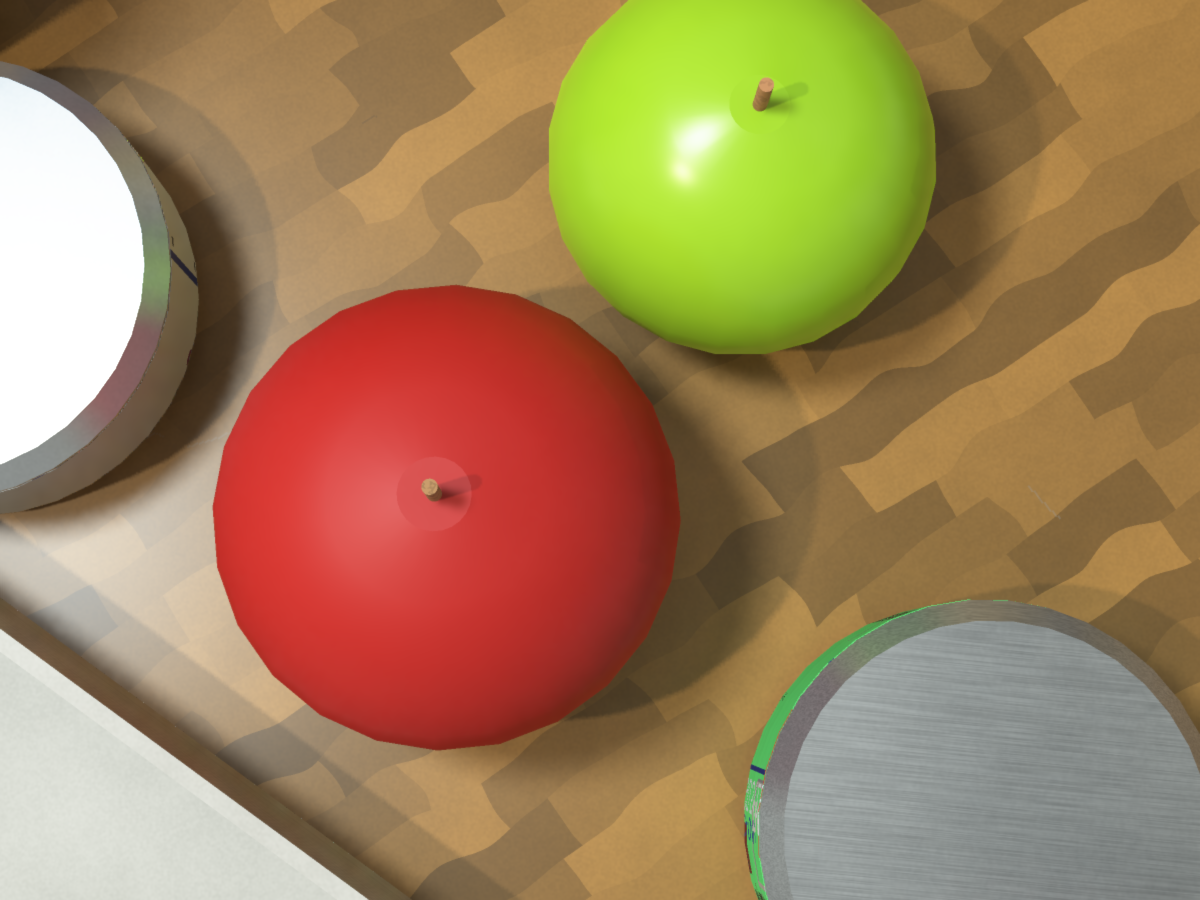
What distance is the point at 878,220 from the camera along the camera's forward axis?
1.032 feet

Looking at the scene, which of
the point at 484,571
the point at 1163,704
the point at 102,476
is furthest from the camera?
the point at 102,476

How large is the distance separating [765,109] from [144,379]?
0.125 m

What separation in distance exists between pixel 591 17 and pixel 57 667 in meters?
0.169

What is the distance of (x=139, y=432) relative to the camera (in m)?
0.352

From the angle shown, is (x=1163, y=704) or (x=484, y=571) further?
(x=1163, y=704)

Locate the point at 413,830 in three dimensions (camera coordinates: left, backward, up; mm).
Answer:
(37, -354, -75)

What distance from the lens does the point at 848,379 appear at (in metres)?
0.368

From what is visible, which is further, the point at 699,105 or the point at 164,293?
the point at 164,293

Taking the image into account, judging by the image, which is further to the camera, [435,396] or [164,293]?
[164,293]

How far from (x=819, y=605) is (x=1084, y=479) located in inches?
2.37

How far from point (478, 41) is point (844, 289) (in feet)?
0.344

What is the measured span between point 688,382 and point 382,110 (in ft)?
0.279

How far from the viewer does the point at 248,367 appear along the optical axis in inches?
14.40

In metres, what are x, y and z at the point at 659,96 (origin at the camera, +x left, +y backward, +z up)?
(-0.010, -0.309, 0.061)

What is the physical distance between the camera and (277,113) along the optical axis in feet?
1.223

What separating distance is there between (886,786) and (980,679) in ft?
0.085

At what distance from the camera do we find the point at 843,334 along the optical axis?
0.369m

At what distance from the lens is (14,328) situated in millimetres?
330

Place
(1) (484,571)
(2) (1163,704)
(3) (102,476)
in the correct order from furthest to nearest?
(3) (102,476), (2) (1163,704), (1) (484,571)

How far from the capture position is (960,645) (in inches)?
12.85

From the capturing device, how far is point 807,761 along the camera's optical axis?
0.323m

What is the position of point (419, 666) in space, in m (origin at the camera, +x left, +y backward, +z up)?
(0.029, -0.291, -0.035)
